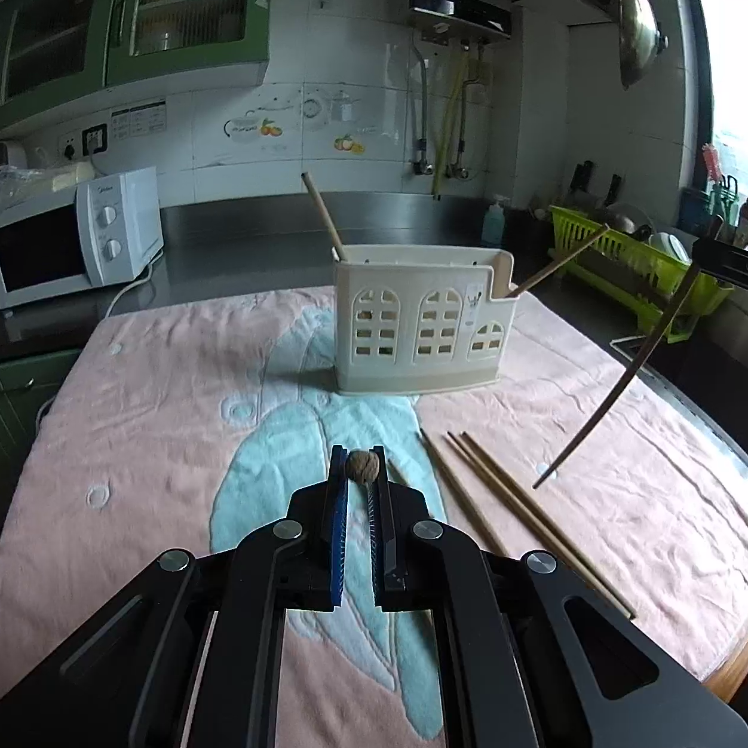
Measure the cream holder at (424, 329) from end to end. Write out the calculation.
Real span ≈ 15.5 cm
Edge pixels: (425, 392), (426, 246)
Span in the image = √((426 − 425)² + (392 − 246)²) = 146 px
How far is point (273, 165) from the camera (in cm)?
96.1
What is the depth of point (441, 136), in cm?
102.3
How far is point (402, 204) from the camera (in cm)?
112.4
